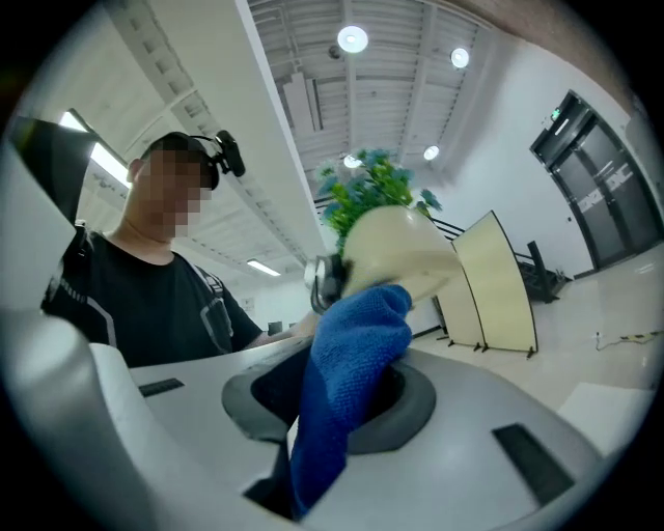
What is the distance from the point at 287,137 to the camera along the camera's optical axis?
1.160 meters

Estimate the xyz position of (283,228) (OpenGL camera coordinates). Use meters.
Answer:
(-0.963, 0.651, -3.042)

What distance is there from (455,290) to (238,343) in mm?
3325

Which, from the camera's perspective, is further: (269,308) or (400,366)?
(269,308)

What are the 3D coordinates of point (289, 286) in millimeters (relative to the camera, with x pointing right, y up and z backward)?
(-1279, -795, -4683)

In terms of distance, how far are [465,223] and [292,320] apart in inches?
237.65

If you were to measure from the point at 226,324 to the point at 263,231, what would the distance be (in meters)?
2.979

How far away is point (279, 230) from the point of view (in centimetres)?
305.5

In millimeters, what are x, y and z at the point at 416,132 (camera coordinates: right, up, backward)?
(2857, 4335, -3986)

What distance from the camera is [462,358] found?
197.1cm

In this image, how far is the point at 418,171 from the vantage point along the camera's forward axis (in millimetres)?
5126

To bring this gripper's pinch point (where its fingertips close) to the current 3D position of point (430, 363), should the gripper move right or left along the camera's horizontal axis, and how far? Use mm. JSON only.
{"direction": "right", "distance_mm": 58}

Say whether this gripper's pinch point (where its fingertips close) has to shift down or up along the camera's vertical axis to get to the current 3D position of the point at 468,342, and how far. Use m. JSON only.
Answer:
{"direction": "down", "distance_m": 1.495}

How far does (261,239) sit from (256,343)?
3.215 meters

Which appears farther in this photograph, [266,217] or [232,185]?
[266,217]

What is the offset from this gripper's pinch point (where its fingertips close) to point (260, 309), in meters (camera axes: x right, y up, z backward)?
(-2.171, -1.450, -4.366)

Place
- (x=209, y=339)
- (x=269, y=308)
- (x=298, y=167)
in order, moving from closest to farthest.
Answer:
(x=209, y=339) < (x=298, y=167) < (x=269, y=308)

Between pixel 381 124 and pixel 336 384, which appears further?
pixel 381 124

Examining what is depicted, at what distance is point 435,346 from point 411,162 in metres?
6.379

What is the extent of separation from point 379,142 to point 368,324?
611.4cm

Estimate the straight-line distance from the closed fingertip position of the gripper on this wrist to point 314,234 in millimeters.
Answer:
2685

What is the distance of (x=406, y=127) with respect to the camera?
385.4 cm

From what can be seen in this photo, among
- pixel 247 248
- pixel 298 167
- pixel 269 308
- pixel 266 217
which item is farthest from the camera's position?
pixel 269 308

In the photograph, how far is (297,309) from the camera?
4392 mm

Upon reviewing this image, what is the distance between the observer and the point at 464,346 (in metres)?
2.254

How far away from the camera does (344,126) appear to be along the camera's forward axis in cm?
371.6

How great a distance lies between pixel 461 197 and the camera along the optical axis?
4.256 m
